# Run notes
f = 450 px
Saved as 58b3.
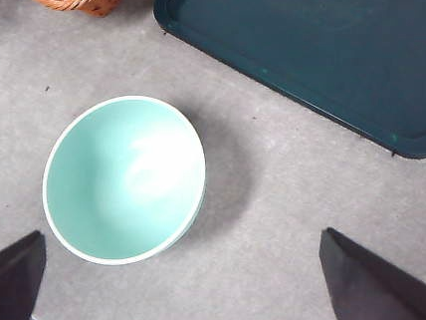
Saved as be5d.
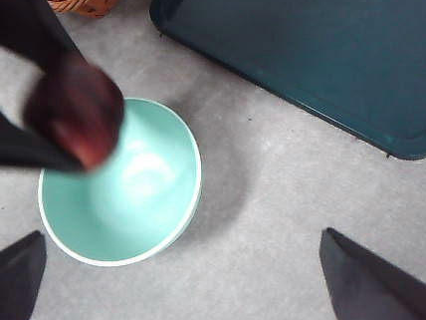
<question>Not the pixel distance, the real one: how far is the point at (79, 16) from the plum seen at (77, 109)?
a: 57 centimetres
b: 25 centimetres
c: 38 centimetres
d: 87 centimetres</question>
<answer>b: 25 centimetres</answer>
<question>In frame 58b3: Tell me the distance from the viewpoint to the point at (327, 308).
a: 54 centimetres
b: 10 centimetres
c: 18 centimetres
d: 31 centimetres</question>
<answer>d: 31 centimetres</answer>
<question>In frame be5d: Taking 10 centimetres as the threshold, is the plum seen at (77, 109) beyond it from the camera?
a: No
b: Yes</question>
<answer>b: Yes</answer>
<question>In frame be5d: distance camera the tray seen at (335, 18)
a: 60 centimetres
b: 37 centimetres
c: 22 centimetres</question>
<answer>b: 37 centimetres</answer>
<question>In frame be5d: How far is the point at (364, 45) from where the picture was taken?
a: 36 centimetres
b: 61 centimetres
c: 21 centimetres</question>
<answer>a: 36 centimetres</answer>
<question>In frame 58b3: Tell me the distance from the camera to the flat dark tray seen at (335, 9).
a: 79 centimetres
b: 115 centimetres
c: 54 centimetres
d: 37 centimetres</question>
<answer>d: 37 centimetres</answer>
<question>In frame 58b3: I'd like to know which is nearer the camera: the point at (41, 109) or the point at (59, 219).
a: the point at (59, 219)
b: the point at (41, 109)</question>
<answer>a: the point at (59, 219)</answer>
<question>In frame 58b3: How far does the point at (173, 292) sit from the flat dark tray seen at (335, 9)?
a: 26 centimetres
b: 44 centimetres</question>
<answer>a: 26 centimetres</answer>
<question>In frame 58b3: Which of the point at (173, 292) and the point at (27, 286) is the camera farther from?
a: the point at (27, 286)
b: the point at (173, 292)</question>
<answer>b: the point at (173, 292)</answer>
